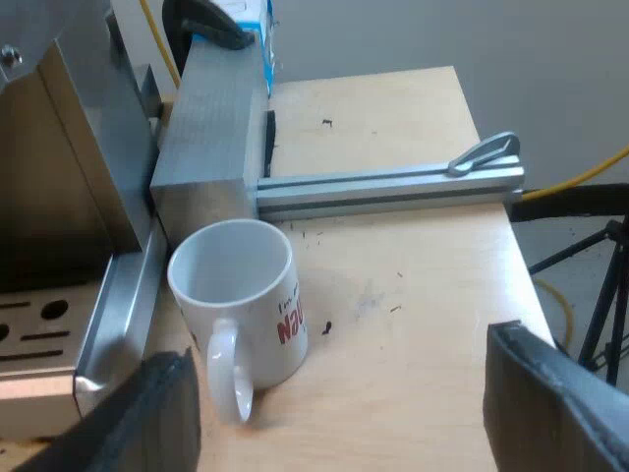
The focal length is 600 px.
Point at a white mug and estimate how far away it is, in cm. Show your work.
Pixel: (232, 272)
Opposite edges: (215, 224), (274, 385)
Size in the image = sqrt((274 - 215)^2 + (385 - 224)^2) = 171 px
Actual size: about 12.0 cm
Distance = focal length * actual size / size in the image = 600 * 12.0 / 171 = 42.1 cm
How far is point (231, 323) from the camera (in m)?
0.366
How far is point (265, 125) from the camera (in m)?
0.665
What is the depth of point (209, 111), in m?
0.560
